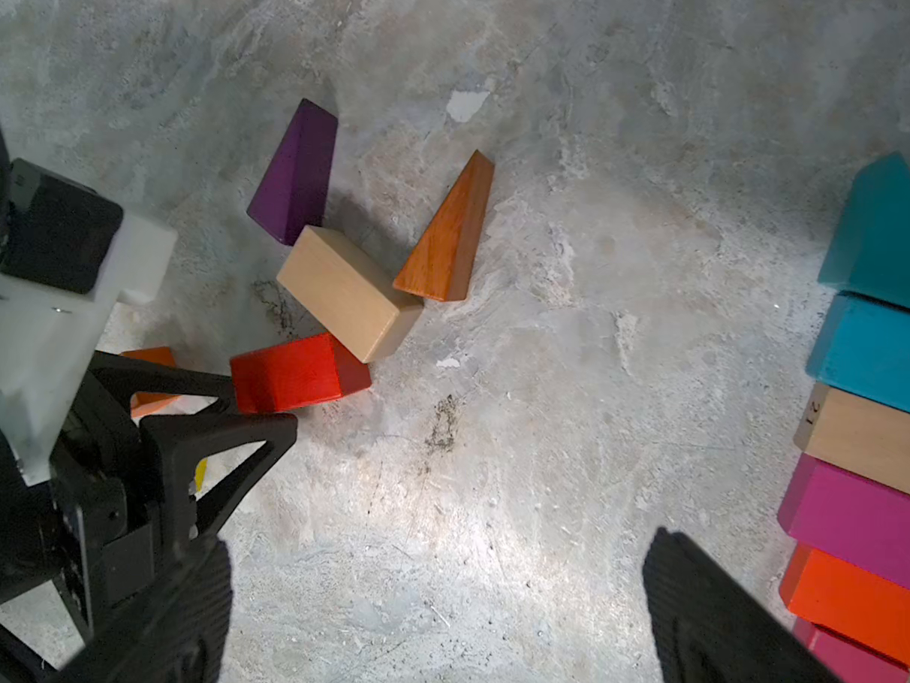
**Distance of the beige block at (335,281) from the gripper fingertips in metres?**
about 0.151m

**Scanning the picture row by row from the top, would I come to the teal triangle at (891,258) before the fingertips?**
yes

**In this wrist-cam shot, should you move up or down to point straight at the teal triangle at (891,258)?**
up

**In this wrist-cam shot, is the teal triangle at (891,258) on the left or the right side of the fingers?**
right

